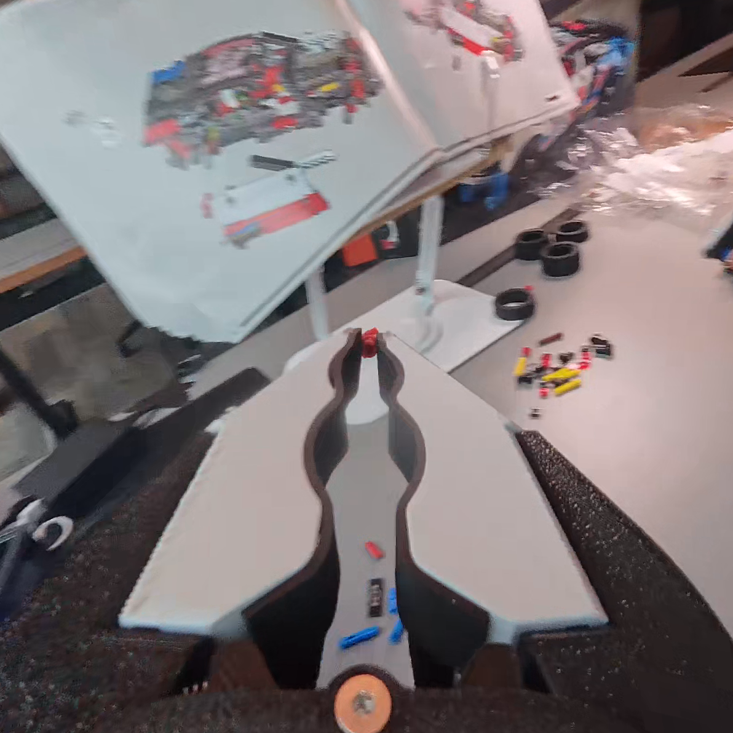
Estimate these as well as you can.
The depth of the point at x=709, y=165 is 59.0 cm.
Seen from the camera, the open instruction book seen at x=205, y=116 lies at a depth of 32.9 cm.
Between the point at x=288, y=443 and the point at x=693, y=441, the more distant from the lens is the point at x=693, y=441.
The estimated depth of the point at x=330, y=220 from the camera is 33.8 cm.
